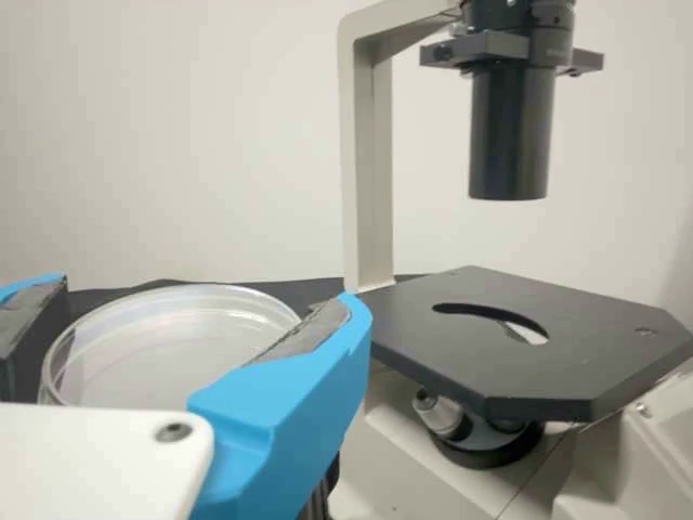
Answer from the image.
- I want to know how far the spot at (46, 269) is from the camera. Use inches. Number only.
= 45.9
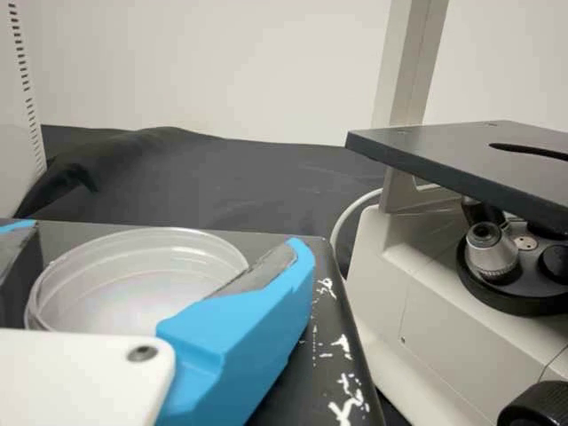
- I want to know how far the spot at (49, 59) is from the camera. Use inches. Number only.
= 41.3
